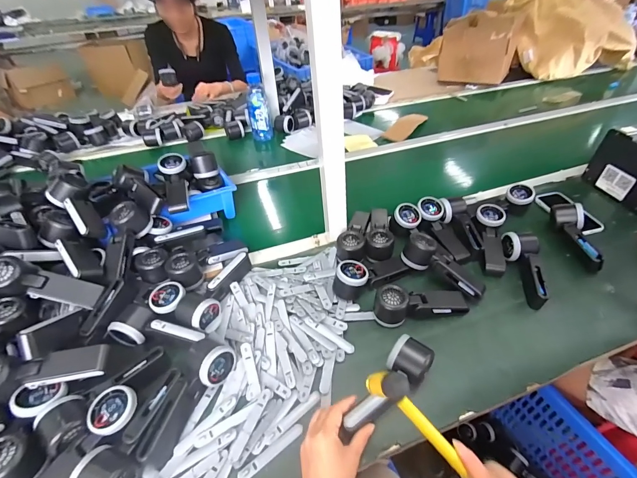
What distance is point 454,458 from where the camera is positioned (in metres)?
0.312

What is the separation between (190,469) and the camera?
41.7 centimetres

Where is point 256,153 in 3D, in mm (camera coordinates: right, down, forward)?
(-220, -308, 1180)

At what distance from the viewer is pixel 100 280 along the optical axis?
58.3 cm

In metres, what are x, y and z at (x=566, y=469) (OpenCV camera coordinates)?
(0.662, 0.616, 0.814)

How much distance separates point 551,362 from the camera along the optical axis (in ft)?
1.589

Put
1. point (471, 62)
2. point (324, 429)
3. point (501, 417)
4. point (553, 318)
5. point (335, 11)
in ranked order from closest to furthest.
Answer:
point (324, 429) < point (335, 11) < point (553, 318) < point (501, 417) < point (471, 62)

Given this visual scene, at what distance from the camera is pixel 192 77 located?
1650 millimetres

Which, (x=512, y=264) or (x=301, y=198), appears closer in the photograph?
(x=512, y=264)

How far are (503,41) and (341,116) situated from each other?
1.213m

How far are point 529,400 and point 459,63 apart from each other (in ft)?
4.516

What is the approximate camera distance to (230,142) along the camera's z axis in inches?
45.52

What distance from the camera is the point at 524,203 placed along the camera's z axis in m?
0.707

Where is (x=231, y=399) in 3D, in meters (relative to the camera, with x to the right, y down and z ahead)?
(-0.125, 0.233, 0.471)

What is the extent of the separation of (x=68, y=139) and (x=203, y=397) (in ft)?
3.567

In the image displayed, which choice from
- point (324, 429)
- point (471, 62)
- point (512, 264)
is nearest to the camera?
point (324, 429)

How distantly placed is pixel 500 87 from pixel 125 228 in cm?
160.3

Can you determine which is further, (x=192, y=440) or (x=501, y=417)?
(x=501, y=417)

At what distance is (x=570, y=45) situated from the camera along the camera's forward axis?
4.644ft

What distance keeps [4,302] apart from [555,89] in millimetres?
2010

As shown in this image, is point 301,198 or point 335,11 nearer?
point 335,11

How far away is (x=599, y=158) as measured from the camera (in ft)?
2.591

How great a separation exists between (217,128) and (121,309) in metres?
0.835
